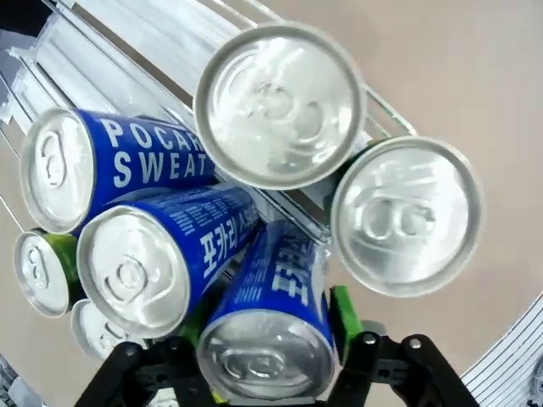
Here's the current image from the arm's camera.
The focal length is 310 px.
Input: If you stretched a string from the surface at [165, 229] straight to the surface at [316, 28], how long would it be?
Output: Approximately 19.6 centimeters
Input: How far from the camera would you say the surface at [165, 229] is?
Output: Approximately 10.0 centimeters
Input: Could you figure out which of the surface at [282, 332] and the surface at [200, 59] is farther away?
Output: The surface at [200, 59]
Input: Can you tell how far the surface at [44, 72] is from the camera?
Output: Approximately 23.5 centimeters
